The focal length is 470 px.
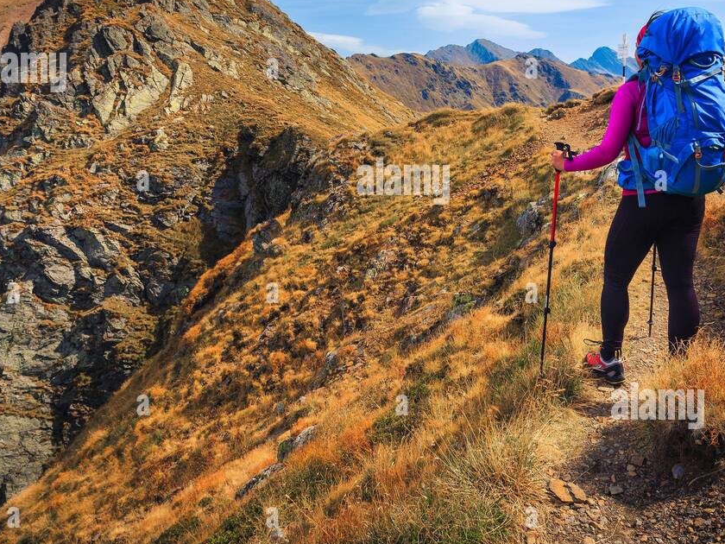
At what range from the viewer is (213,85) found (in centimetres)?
4251

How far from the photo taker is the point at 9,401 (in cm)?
2720

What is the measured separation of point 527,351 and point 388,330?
25.1 feet

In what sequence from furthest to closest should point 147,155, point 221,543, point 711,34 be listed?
1. point 147,155
2. point 221,543
3. point 711,34

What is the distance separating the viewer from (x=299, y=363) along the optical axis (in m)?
17.1

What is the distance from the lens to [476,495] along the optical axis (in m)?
3.77

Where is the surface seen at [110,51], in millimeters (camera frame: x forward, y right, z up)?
(41158, -21904, 19457)

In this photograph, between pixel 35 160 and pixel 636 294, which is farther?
pixel 35 160

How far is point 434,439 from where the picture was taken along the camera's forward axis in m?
5.45

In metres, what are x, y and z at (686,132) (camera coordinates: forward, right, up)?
(3.39, 2.57, 1.10)

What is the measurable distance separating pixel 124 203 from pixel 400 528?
34.6m

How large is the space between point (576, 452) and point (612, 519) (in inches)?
31.0

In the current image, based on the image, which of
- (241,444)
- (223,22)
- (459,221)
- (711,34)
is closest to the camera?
(711,34)

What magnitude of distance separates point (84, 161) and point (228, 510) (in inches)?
1399

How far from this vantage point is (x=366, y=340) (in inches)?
559

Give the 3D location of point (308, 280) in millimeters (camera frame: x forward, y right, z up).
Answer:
(21074, -2276, -257)

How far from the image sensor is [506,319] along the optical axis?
8888mm

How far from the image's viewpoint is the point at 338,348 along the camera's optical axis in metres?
15.3

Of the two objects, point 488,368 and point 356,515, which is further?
point 488,368

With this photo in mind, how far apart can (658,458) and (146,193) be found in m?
35.9

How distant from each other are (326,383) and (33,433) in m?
21.1

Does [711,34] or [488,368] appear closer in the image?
[711,34]

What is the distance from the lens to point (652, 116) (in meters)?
3.61
